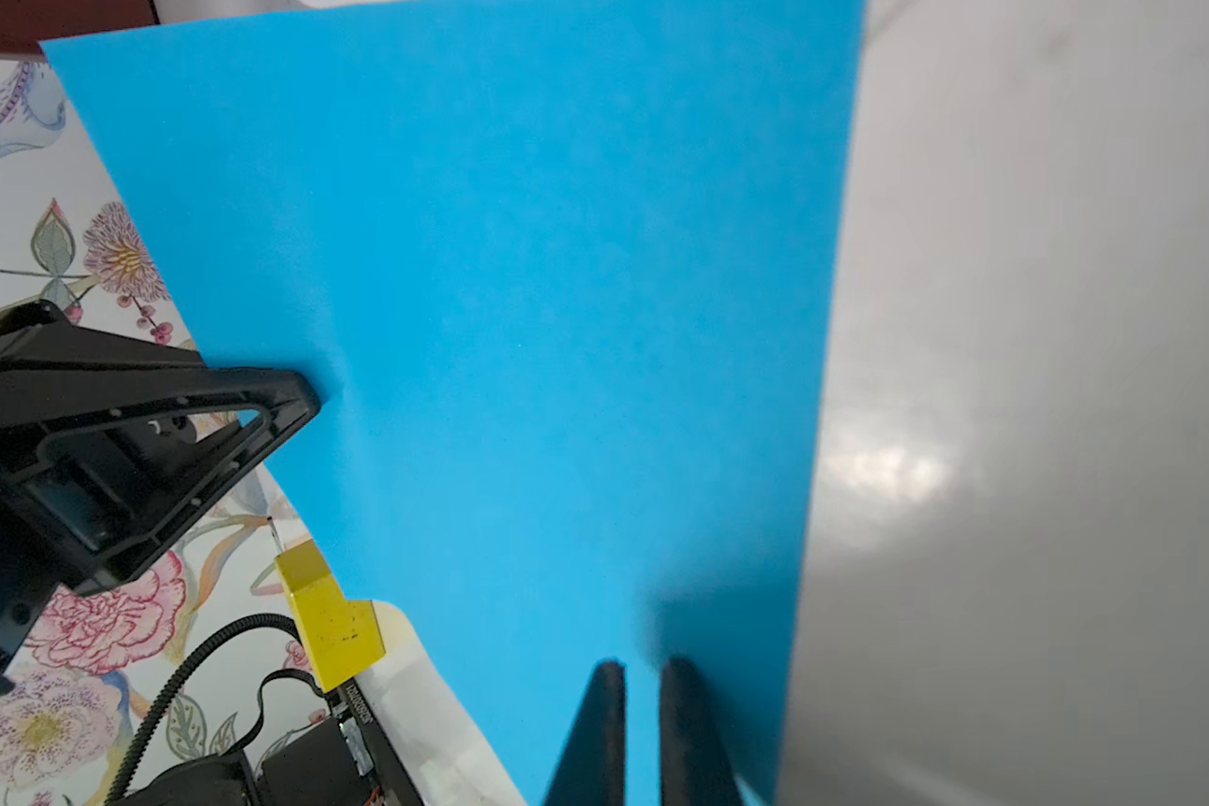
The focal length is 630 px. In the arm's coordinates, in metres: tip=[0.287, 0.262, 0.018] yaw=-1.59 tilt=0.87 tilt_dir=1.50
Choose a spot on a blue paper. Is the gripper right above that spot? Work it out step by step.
Blue paper: at (494, 207)
Spot straight below the gripper: (657, 672)
Gap right in the image ≈ -0.026 m
Gap up in the image ≈ 0.066 m
Image right, in the arm's axes = (cos(yaw), sin(yaw)) = (cos(-1.59), sin(-1.59)) = (-0.019, -1.000)
Image up, in the arm's axes = (-sin(yaw), cos(yaw)) = (1.000, -0.019)
Move = gap right · image right + gap up · image up = -0.026 · (-0.019, -1.000) + 0.066 · (1.000, -0.019) = (0.066, 0.025) m
Target = tip + move = (0.287, 0.262) + (0.066, 0.025) = (0.353, 0.287) m
Distance to move = √(0.066² + 0.025²) = 0.071 m
Lined up (within 0.02 m)? 0.071 ≥ 0.02, so no
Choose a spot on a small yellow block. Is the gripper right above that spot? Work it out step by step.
Small yellow block: at (338, 628)
Spot straight below the gripper: (657, 672)
Gap right in the image ≈ -0.198 m
Gap up in the image ≈ -0.149 m, after correcting for the viewing angle (in raw pixels, the point is above the landing spot)
Image right, in the arm's axes = (cos(yaw), sin(yaw)) = (cos(-1.59), sin(-1.59)) = (-0.019, -1.000)
Image up, in the arm's axes = (-sin(yaw), cos(yaw)) = (1.000, -0.019)
Move = gap right · image right + gap up · image up = -0.198 · (-0.019, -1.000) + (-0.149) · (1.000, -0.019) = (-0.145, 0.201) m
Target = tip + move = (0.287, 0.262) + (-0.145, 0.201) = (0.142, 0.463) m
Distance to move = √((-0.145)² + 0.201²) = 0.248 m
Lined up (within 0.02 m)? 0.248 ≥ 0.02, so no
